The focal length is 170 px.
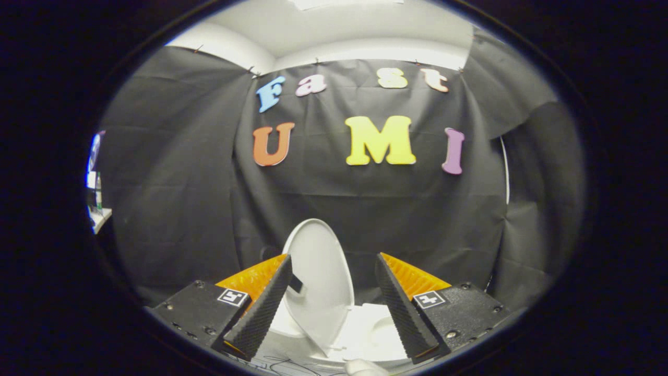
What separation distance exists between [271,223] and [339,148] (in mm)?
730

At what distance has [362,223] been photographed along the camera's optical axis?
965 mm

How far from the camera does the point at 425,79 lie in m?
0.797

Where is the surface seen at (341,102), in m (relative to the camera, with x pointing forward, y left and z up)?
(0.961, -0.018, 0.664)

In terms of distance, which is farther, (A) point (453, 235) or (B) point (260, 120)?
(B) point (260, 120)

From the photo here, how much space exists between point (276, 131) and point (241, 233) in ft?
3.006

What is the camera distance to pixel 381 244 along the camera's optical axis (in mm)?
947

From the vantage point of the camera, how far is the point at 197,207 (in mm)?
797

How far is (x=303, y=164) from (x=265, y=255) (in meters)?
0.846

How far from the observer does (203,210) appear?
848 mm

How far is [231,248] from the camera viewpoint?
102.0 cm

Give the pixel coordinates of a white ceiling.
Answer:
[334,31]

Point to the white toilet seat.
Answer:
(373, 329)

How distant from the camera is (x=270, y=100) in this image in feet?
3.461

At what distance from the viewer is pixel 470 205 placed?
30.48 inches

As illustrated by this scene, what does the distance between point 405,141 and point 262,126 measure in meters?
1.017

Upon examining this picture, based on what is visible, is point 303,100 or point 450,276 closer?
point 450,276

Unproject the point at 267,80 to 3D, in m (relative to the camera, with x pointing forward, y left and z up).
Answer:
(1.073, 0.636, 1.127)
